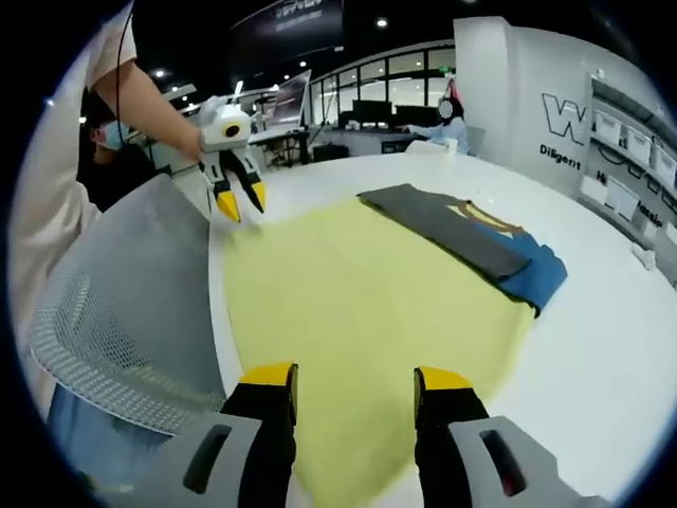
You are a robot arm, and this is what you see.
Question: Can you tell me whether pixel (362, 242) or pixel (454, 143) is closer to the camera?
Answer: Pixel (362, 242).

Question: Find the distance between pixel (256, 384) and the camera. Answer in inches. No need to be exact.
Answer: Approximately 3 in.

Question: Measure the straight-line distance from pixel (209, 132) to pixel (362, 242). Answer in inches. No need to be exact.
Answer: About 11 in, straight-line.

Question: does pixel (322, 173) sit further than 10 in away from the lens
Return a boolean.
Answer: True

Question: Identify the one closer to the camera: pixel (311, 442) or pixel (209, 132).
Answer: Pixel (311, 442) is nearer the lens.

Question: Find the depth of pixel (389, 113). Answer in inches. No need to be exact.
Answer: About 101 in.

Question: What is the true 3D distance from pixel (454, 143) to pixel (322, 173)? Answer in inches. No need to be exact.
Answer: Somewhere around 29 in.

